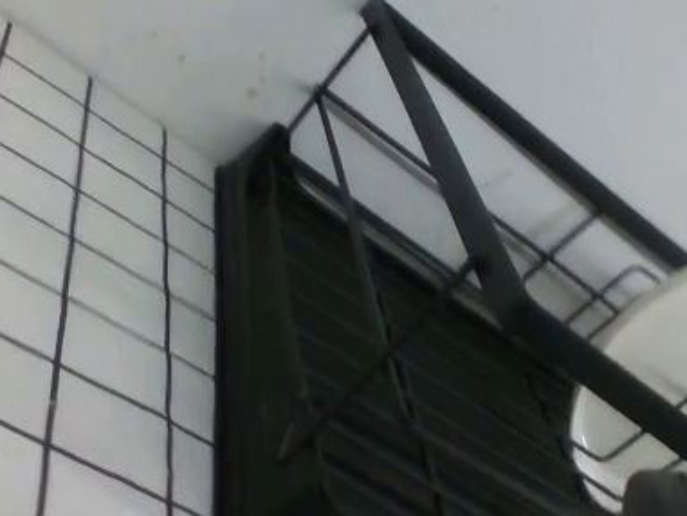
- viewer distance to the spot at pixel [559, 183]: 61 cm
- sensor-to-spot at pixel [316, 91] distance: 57 cm
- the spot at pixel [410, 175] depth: 61 cm
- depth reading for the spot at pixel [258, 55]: 56 cm
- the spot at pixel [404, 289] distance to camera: 61 cm
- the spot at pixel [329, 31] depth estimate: 56 cm
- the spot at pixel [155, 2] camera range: 54 cm
